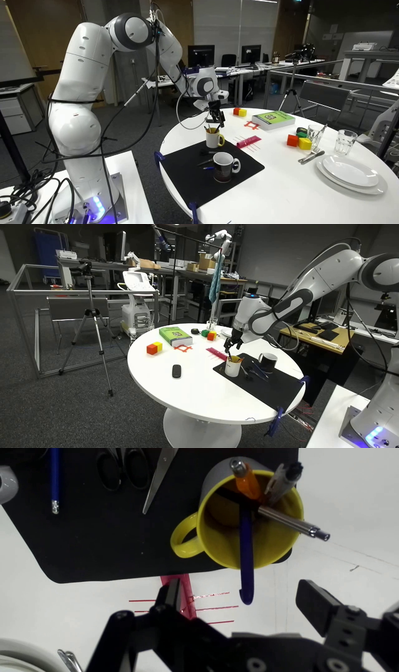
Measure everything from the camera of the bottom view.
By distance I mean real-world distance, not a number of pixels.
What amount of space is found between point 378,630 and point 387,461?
0.210 m

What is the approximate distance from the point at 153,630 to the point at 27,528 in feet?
0.981

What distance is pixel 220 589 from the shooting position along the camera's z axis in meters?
0.327

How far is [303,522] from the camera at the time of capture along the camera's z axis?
0.504 ft

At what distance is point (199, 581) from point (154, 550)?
0.268 ft

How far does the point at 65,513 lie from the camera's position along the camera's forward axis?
27.8cm

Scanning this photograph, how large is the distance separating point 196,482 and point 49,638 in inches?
16.82

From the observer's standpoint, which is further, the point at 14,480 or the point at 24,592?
the point at 24,592

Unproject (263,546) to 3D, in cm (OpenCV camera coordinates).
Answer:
(6.3, -1.3, 19.9)

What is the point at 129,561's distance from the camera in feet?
1.013

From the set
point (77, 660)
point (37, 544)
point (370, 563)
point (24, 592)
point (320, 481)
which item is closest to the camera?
point (320, 481)

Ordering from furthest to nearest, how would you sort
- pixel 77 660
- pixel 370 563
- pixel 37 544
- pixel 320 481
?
pixel 77 660 → pixel 37 544 → pixel 370 563 → pixel 320 481

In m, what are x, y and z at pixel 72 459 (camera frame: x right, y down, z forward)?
(-0.141, -0.114, 0.242)

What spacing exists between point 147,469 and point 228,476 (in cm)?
11.9

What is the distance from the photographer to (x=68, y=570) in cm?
32.9

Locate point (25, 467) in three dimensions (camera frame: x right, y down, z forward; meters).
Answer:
(-0.202, -0.110, 0.252)

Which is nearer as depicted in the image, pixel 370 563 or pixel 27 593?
pixel 370 563

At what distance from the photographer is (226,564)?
186mm

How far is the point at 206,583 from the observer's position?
323 millimetres

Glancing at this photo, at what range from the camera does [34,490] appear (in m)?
0.266

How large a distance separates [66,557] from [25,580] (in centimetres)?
10.3

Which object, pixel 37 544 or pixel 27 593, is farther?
pixel 27 593

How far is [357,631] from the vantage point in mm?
89
